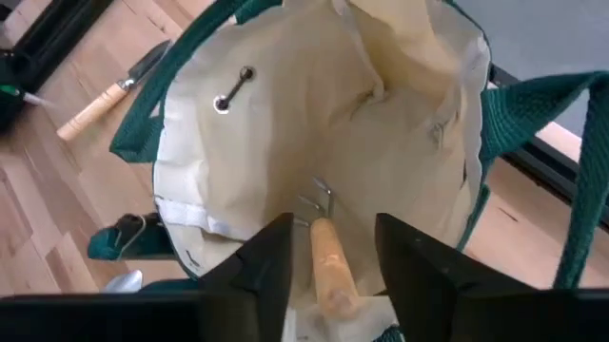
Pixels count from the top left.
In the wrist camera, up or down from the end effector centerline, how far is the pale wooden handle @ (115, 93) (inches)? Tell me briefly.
0.6in up relative to the gripper axis.
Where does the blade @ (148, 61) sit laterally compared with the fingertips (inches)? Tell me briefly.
About 8.1in left.
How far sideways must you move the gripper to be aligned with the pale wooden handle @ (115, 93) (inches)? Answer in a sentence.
That's 9.7in left.
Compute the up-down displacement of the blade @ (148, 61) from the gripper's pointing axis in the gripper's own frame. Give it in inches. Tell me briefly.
Should be 2.0in up.
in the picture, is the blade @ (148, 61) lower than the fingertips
No.
